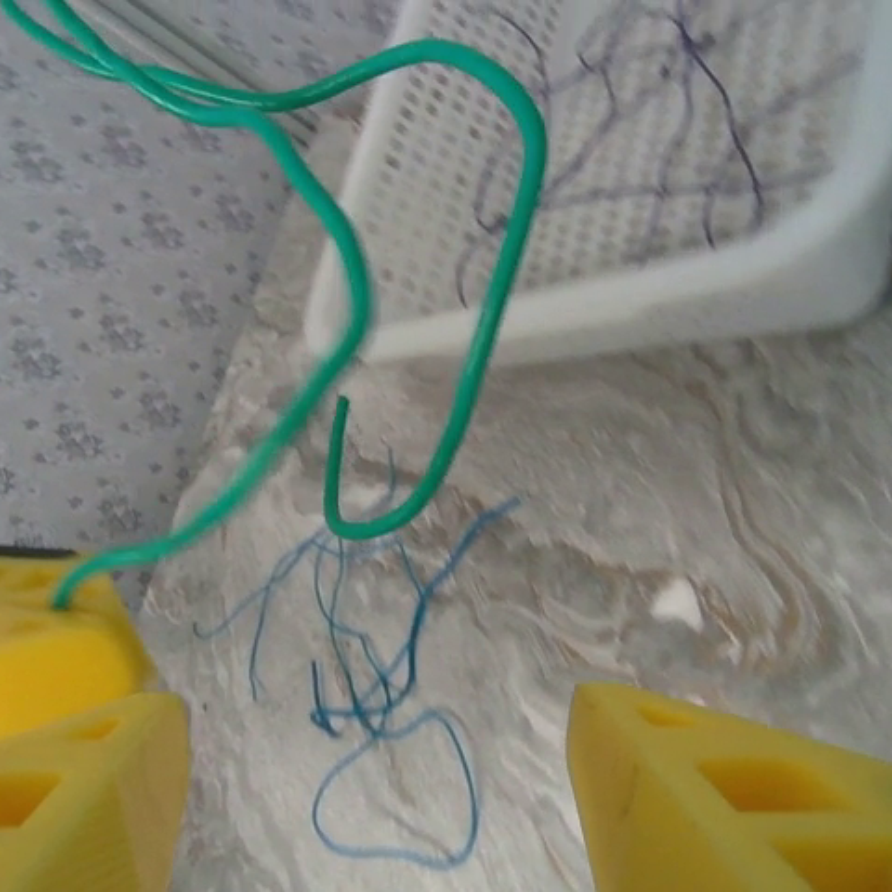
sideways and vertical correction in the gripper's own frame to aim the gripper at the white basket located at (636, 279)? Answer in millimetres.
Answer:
Right: 78 millimetres, up: 26 millimetres.
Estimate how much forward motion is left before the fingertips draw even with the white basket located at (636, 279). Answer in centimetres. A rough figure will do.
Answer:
14 centimetres.
